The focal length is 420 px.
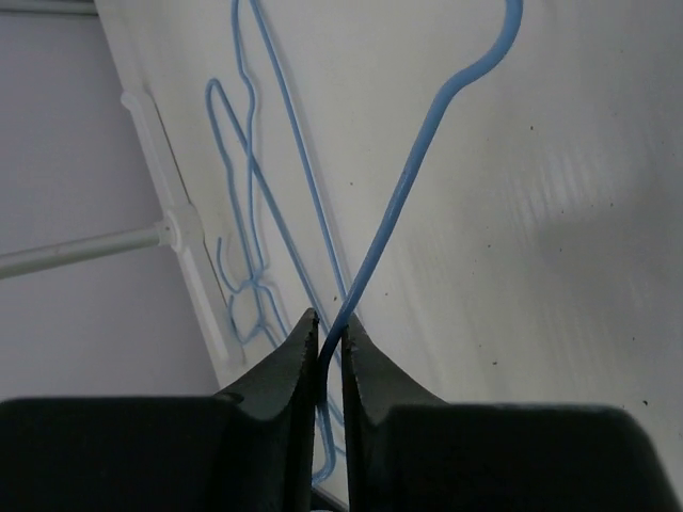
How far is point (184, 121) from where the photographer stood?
448mm

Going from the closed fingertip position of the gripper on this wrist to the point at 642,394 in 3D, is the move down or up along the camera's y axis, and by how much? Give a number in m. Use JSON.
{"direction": "down", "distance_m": 0.025}

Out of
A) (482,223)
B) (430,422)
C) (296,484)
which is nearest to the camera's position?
(430,422)

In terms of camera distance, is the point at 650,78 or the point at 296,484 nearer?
the point at 296,484

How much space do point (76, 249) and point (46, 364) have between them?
270 mm

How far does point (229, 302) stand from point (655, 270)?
0.425 meters

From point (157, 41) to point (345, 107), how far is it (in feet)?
1.105

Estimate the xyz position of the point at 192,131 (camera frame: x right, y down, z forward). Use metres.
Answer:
(-0.155, -0.133, 0.434)

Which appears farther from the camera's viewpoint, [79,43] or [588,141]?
[79,43]

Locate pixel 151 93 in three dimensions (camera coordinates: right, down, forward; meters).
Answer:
(-0.238, -0.208, 0.519)

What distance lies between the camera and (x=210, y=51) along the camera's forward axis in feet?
1.129

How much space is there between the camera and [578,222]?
14.2 centimetres

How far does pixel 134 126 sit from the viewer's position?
0.696m

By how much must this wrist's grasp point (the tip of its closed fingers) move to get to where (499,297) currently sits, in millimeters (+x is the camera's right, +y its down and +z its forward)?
(71, -4, 28)

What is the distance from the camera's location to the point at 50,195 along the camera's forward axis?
2.048ft

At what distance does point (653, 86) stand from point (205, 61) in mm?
342

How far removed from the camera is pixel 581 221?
0.462 ft

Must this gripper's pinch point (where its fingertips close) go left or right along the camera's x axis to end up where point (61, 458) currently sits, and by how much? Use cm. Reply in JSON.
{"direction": "left", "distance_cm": 1.7}

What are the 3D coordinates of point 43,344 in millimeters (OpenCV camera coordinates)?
(-429, 122, 594)

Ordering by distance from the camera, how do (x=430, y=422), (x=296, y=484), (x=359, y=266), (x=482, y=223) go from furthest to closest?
(x=359, y=266) → (x=482, y=223) → (x=296, y=484) → (x=430, y=422)

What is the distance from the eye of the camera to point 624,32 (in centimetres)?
11.7

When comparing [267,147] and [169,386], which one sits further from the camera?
[169,386]

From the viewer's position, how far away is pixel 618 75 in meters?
0.121

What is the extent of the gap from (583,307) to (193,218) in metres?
0.437

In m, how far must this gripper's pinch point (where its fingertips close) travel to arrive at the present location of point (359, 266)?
0.108

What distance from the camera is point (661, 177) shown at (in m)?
0.119

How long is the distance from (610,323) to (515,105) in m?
0.083
